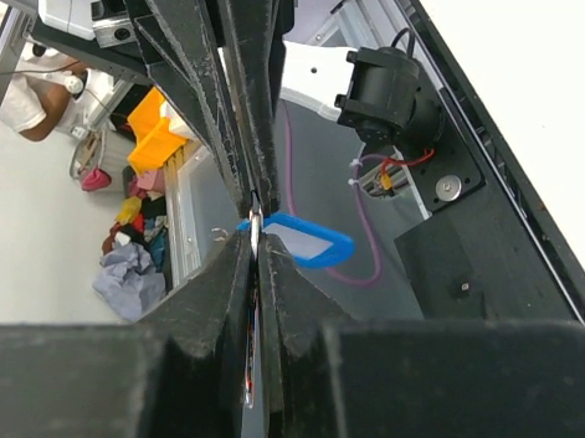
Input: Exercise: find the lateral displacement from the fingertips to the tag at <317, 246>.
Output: 0.9 inches right
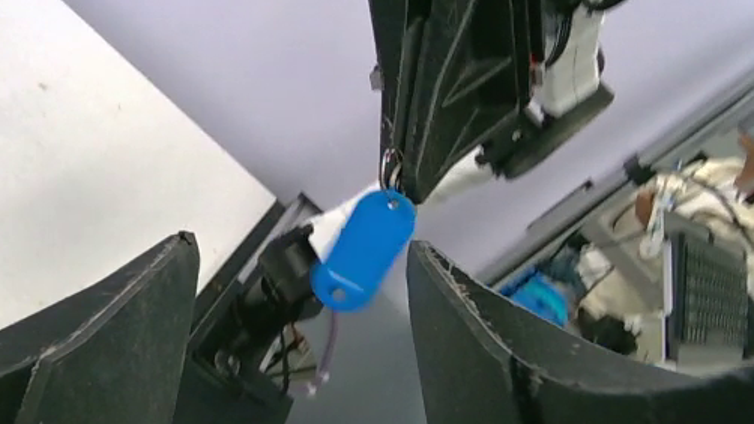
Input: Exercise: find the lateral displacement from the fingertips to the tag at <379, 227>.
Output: 1.0 inches right
